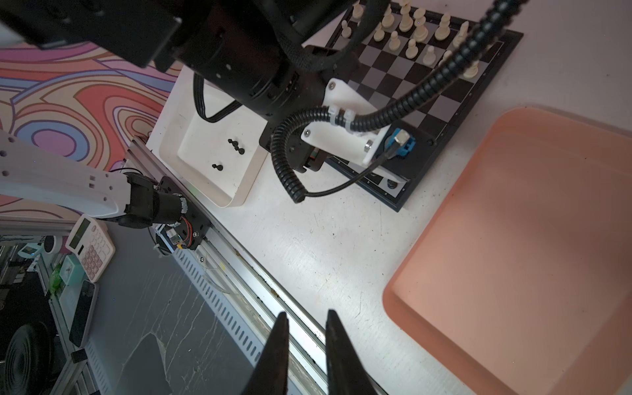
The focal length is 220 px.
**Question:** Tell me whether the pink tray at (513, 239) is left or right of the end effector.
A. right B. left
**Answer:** A

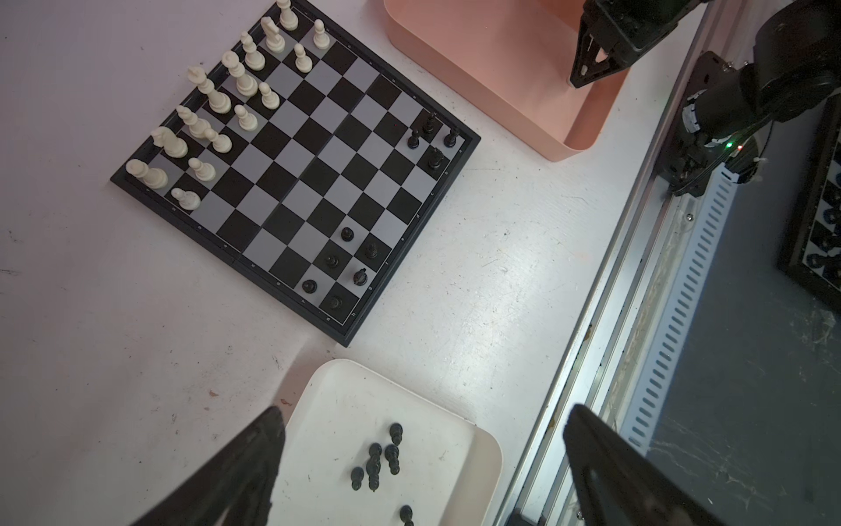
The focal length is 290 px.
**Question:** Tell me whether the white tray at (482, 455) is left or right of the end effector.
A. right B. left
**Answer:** A

